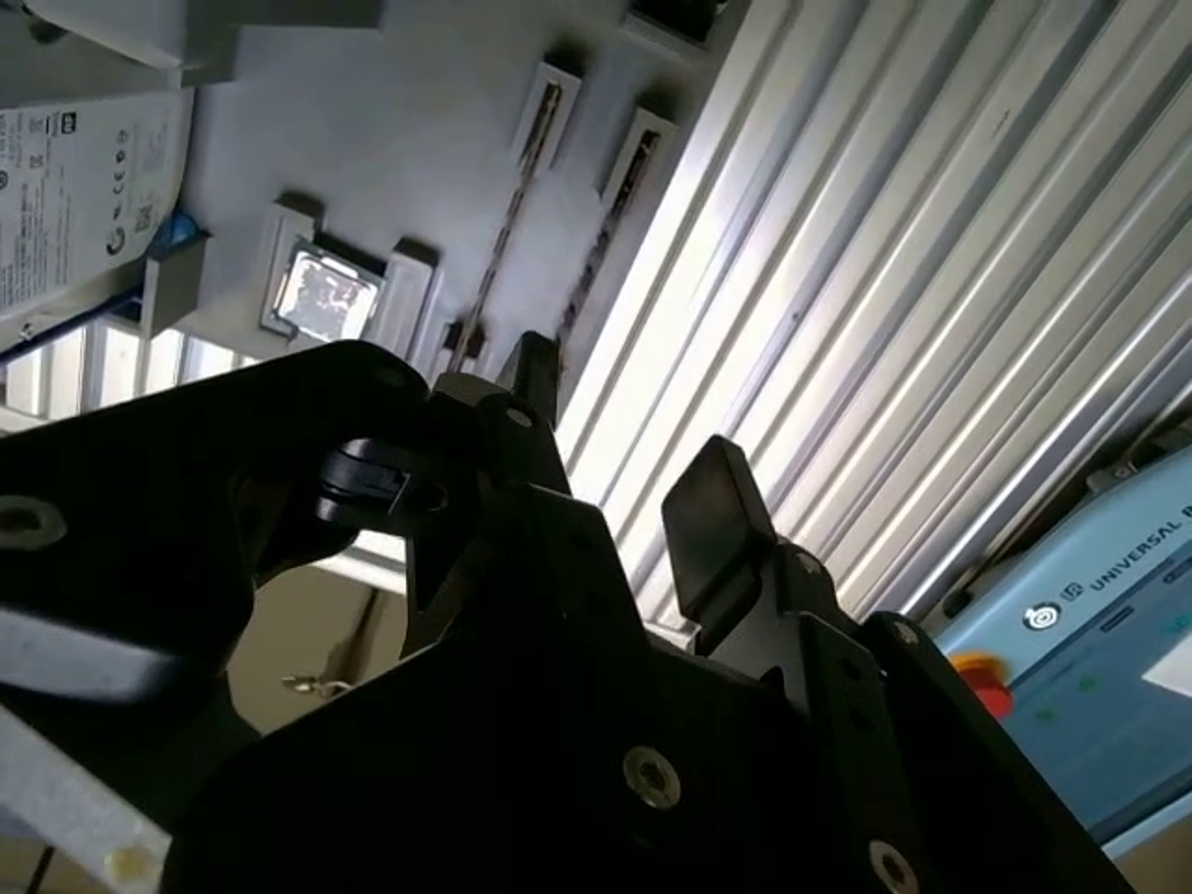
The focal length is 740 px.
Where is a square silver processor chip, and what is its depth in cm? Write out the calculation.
Position in the image: (328, 297)
Endpoints: (285, 278), (369, 318)
Span in the image = √((369 − 285)² + (318 − 278)²) = 93 px
Real span ≈ 3.5 cm
Depth = focal length × real span / span in the image = 740 × 3.5 / 93 = 27.8 cm
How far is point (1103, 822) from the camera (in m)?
0.436
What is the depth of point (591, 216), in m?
0.286
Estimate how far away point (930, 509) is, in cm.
36.2
